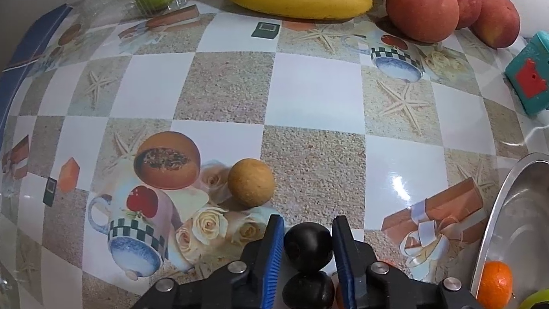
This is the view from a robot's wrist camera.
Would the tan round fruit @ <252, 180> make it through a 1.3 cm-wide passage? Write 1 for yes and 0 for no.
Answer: 0
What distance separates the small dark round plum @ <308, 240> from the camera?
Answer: 11.5 cm
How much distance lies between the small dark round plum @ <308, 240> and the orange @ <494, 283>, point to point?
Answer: 12.5 cm
